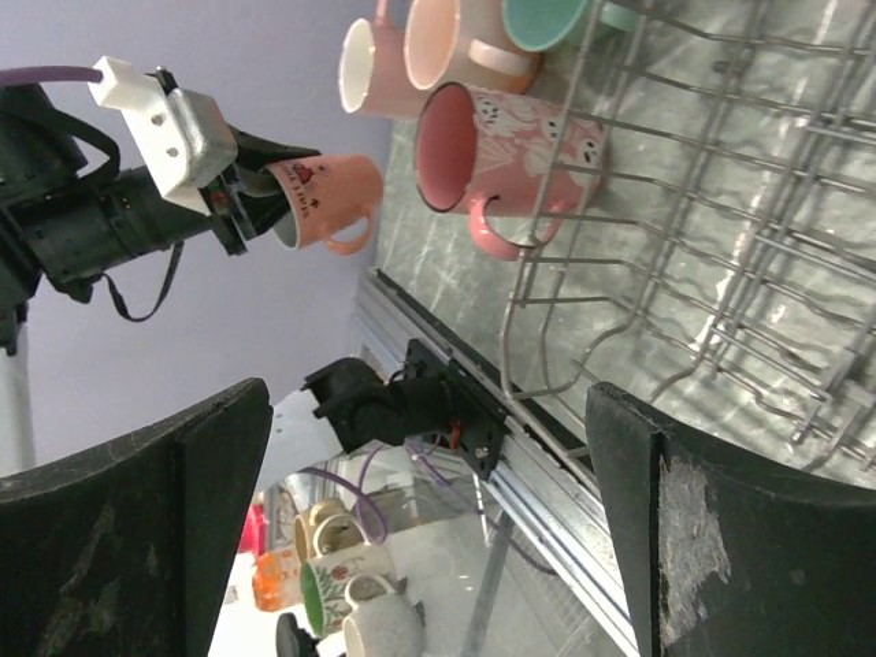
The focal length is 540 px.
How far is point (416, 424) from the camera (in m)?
0.551
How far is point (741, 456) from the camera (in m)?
0.090
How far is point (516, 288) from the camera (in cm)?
34.1
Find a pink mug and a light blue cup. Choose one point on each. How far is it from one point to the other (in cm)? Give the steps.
Pink mug: pixel (333, 190), depth ≈ 41.5 cm
Light blue cup: pixel (537, 23), depth ≈ 39.5 cm
Offset in the image plane ≈ 19.5 cm
Depth offset = 41.5 - 39.5 = 2.0 cm
Distance = sqrt(offset in the image plane^2 + depth offset^2) = sqrt(19.5^2 + 2.0^2) = 19.6 cm
